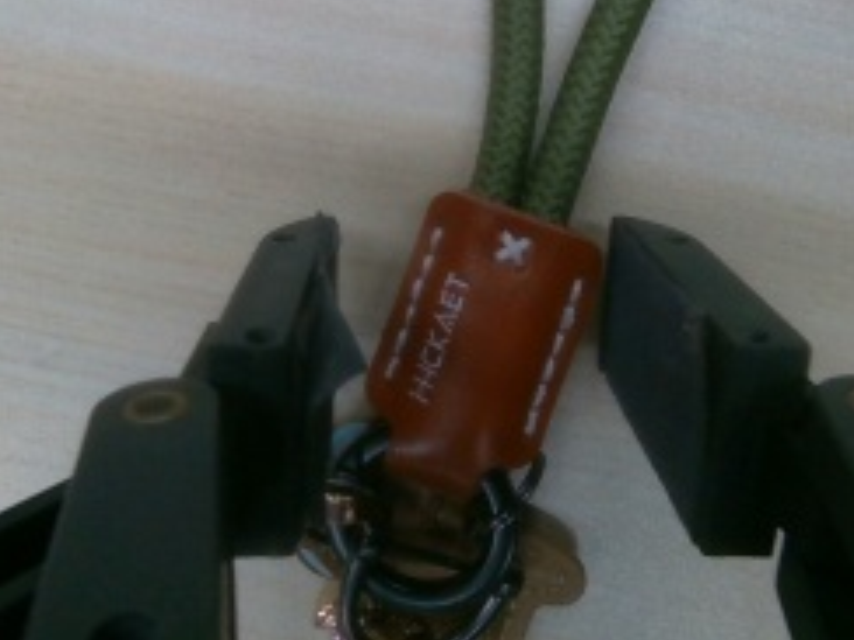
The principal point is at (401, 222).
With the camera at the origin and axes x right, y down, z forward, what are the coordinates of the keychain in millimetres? (6, 41, 94)
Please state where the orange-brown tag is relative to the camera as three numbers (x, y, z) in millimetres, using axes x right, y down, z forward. (10, 10, 87)
